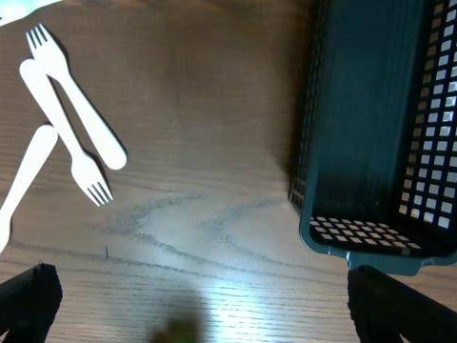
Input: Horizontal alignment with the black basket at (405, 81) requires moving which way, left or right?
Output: right
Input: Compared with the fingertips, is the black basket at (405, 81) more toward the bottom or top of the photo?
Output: top
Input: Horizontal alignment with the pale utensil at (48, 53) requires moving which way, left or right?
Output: left
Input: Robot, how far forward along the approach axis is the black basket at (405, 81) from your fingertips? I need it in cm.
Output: 23.9
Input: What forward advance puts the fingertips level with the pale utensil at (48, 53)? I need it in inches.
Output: 9.9
